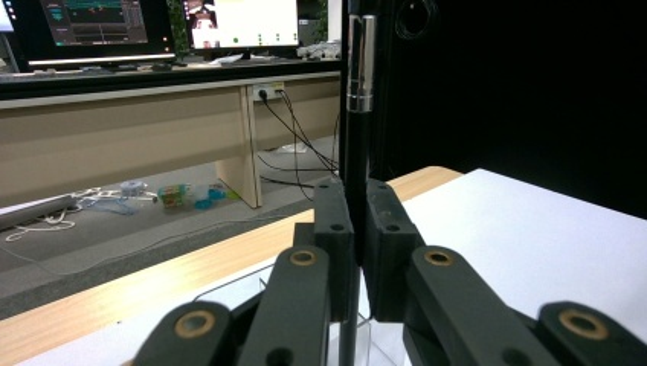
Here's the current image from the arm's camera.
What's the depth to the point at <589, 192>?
approximately 93.3 cm
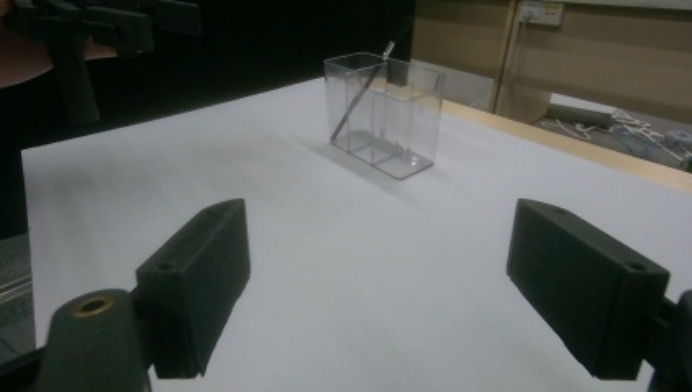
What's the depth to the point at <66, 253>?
approximately 29.1 cm
